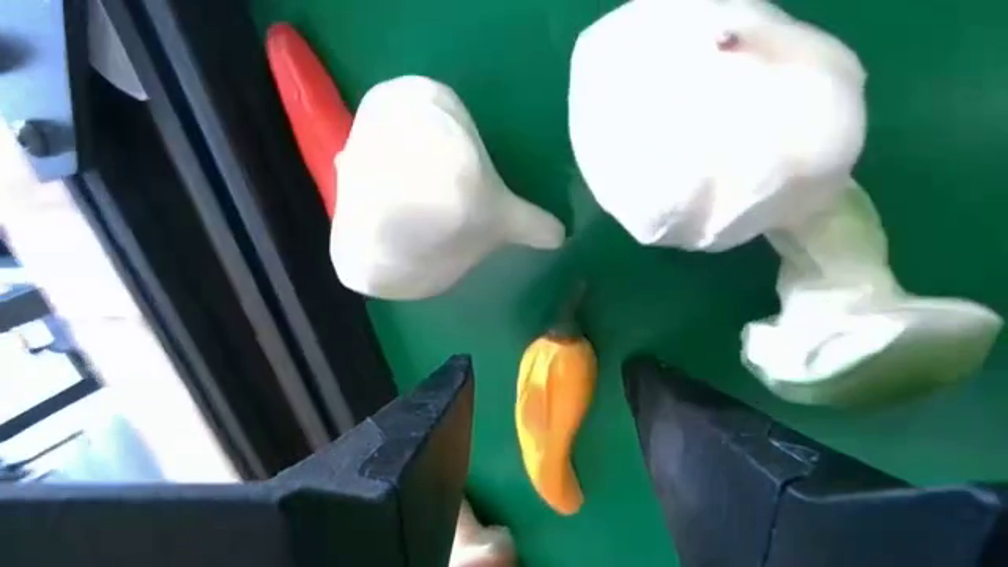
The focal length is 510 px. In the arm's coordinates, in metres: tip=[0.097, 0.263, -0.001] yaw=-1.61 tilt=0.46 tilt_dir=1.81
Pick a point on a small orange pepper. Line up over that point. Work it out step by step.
Small orange pepper: at (552, 422)
Going straight down, the gripper lands at: (555, 377)
Offset right in the picture ≈ 0.000 m
Offset up in the picture ≈ -0.010 m
Picture right, in the arm's axes = (cos(yaw), sin(yaw)) = (cos(-1.61), sin(-1.61)) = (-0.039, -0.999)
Picture up, in the arm's axes = (-sin(yaw), cos(yaw)) = (0.999, -0.039)
Move = offset right * picture right + offset up * picture up = 0.000 * (-0.039, -0.999) + (-0.010) * (0.999, -0.039) = (-0.010, 0.000) m
New position = tip + move = (0.097, 0.263) + (-0.010, 0.000) = (0.087, 0.263) m
Length of the move = sqrt((-0.010)^2 + 0.000^2) = 0.010 m
Lined up before the move (within 0.02 m)? 0.010 < 0.02, so yes
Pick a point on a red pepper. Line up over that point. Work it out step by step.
Red pepper: at (307, 111)
Going straight down, the gripper lands at: (555, 377)
Offset right in the picture ≈ -0.053 m
Offset up in the picture ≈ 0.052 m
Picture right, in the arm's axes = (cos(yaw), sin(yaw)) = (cos(-1.61), sin(-1.61)) = (-0.039, -0.999)
Picture up, in the arm's axes = (-sin(yaw), cos(yaw)) = (0.999, -0.039)
Move = offset right * picture right + offset up * picture up = -0.053 * (-0.039, -0.999) + 0.052 * (0.999, -0.039) = (0.054, 0.051) m
New position = tip + move = (0.097, 0.263) + (0.054, 0.051) = (0.151, 0.314) m
Length of the move = sqrt(0.054^2 + 0.051^2) = 0.074 m
Lined up before the move (within 0.02 m)? 0.074 >= 0.02, so no
